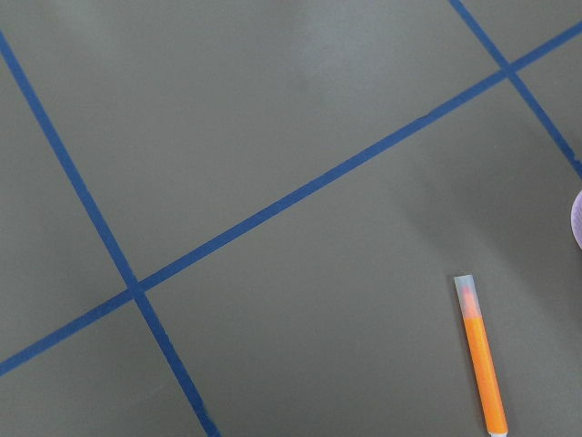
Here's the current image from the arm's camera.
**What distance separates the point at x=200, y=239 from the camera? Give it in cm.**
37.5

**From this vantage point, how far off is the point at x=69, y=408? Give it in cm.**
34.9

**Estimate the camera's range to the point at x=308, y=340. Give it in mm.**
363

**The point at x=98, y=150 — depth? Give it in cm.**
38.5

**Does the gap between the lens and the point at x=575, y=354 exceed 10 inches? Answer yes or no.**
yes

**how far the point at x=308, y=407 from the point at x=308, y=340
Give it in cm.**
5.4

